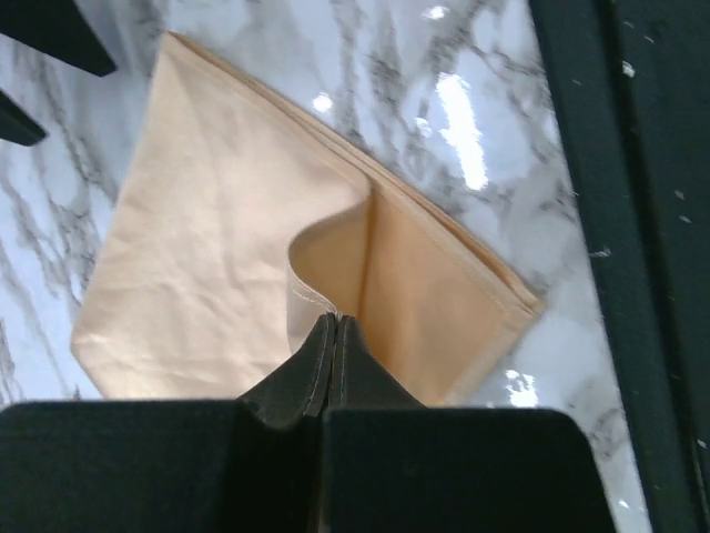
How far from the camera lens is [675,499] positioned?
6.33 inches

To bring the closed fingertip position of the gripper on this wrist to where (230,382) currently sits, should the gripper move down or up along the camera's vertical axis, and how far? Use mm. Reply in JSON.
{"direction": "down", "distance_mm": 48}

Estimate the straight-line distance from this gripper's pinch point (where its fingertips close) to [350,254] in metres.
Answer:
0.056

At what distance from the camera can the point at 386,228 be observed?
0.200 metres

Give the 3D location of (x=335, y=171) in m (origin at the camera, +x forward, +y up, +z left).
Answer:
(0.212, 0.049, 0.011)

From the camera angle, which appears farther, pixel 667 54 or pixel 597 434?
pixel 597 434

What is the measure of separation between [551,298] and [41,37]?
0.309 meters

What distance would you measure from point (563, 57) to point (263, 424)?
0.178 metres

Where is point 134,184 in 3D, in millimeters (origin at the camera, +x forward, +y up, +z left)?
(286, 58, 148)

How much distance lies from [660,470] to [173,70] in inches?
12.29

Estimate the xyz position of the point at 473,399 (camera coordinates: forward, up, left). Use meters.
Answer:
(0.193, -0.057, -0.051)

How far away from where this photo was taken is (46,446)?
0.103 ft

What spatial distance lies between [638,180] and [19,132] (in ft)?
0.882

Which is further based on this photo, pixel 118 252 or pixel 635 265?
pixel 118 252

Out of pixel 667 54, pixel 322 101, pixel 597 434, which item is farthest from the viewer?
pixel 322 101

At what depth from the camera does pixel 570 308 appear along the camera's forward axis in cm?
17.1

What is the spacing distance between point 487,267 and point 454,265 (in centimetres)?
1.4

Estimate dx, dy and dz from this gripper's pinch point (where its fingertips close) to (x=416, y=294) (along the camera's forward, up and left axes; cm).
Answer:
(4.5, 0.8, -3.3)

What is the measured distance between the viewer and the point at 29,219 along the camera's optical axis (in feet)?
1.163

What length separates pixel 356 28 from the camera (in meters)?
0.200

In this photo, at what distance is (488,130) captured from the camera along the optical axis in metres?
0.178

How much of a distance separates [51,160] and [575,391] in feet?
1.254

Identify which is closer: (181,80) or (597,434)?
(597,434)

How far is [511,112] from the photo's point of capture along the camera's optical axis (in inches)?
6.82

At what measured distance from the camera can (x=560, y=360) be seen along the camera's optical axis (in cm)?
17.4

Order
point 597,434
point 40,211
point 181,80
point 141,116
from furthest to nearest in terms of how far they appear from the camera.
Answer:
point 40,211, point 141,116, point 181,80, point 597,434

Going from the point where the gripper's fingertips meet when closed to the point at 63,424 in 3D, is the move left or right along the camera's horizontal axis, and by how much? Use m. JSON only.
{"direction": "left", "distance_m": 0.016}
